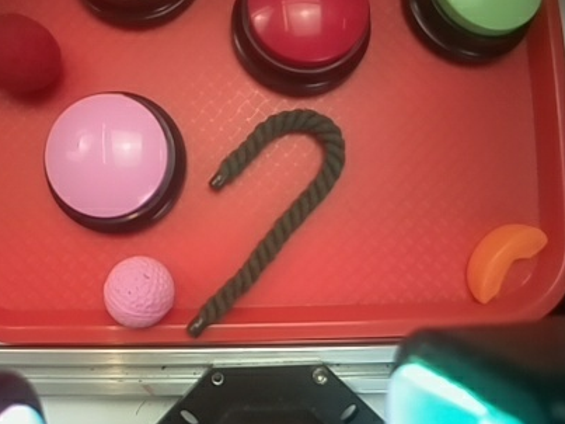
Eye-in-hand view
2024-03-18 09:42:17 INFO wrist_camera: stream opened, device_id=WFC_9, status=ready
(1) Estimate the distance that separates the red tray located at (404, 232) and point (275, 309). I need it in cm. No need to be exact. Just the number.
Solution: 10
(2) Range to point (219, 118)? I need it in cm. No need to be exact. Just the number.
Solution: 29
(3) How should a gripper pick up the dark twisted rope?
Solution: It should close its fingers across the rope near the middle of its length and lift it gently, as the ends may hang down.
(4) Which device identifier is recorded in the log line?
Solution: WFC_9
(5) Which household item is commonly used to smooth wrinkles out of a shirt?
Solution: A clothes iron
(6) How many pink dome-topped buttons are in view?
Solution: One
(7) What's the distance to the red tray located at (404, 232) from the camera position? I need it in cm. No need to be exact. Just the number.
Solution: 30
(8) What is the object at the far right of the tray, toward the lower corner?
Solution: It is a small, curved orange piece that resembles a toy fruit slice.
